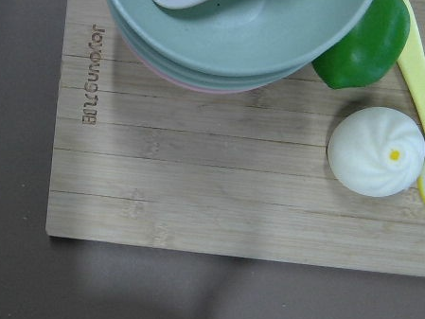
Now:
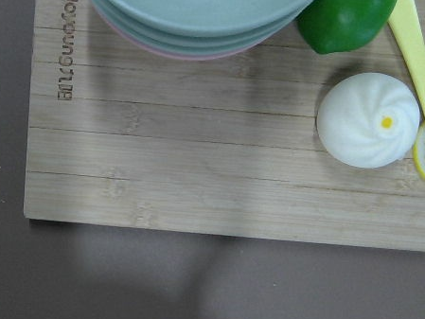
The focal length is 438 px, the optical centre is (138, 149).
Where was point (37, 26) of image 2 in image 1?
[65, 54]
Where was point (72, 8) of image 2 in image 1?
[99, 37]
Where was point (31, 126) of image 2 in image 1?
[56, 147]
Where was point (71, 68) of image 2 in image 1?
[96, 94]
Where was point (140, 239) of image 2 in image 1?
[156, 259]
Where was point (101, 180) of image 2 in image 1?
[121, 201]
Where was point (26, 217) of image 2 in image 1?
[48, 234]
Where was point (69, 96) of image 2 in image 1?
[93, 120]
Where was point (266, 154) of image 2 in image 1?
[279, 180]
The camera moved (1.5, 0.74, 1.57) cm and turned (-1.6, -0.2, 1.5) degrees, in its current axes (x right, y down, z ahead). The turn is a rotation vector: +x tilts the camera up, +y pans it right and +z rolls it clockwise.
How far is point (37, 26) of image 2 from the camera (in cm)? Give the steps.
Match in image 1: (65, 54)
Lens distortion: small
Without the rotation = (65, 54) rotated by (1.6, 0.2, -1.5) degrees = (63, 43)
Shift in x = 63 - 37 = 26 px
Pixels from centre = 63 - 138 = -75 px
Depth = (focal length * move right - pixels from centre * move ahead) / shift = (438 * 1.5 - (-75) * 1.57) / 26 = (657 - (-117.75)) / 26 = 774.75 / 26 = 29.8 cm
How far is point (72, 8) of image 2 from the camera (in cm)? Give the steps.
Match in image 1: (99, 37)
Lens distortion: small
Without the rotation = (99, 37) rotated by (1.6, 0.2, -1.5) degrees = (97, 25)
Shift in x = 97 - 72 = 25 px
Pixels from centre = 97 - 138 = -41 px
Depth = (focal length * move right - pixels from centre * move ahead) / shift = (438 * 1.5 - (-41) * 1.57) / 25 = (657 - (-64.37)) / 25 = 721.37 / 25 = 28.9 cm
